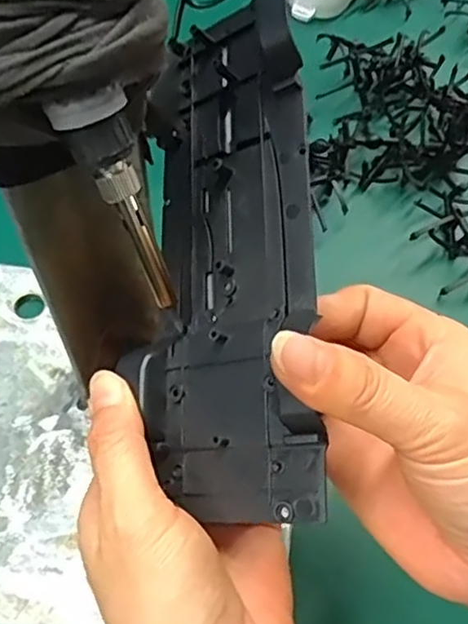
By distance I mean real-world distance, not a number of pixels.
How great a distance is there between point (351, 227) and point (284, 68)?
21.8 centimetres

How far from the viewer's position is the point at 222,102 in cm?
25.2

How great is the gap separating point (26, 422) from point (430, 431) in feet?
0.761

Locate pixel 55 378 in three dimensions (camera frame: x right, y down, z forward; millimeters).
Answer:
(-100, 37, 354)

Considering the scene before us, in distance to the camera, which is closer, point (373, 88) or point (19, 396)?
point (19, 396)

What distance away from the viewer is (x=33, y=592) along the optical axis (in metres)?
0.292

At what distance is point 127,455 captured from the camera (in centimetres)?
20.2

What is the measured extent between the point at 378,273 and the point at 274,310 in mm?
228

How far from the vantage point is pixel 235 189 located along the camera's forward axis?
0.238 m

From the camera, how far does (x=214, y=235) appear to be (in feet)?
0.786

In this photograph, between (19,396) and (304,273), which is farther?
(19,396)

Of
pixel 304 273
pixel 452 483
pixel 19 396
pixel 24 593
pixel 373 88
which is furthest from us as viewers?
pixel 373 88

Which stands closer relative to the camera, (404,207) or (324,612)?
(324,612)

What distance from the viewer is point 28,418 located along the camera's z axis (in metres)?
0.340

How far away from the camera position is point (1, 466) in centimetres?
32.5

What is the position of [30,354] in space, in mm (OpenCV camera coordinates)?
(-115, 24, 361)

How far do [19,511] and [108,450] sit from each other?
13.7 cm

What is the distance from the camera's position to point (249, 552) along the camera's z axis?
8.87 inches

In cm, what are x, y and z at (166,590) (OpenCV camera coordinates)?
(-2.0, 8.1, 18.3)

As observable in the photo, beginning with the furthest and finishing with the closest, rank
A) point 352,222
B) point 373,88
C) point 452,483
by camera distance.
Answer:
1. point 373,88
2. point 352,222
3. point 452,483

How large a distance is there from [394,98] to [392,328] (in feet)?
1.025

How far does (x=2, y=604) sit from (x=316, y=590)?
146mm

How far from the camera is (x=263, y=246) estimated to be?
0.225 metres
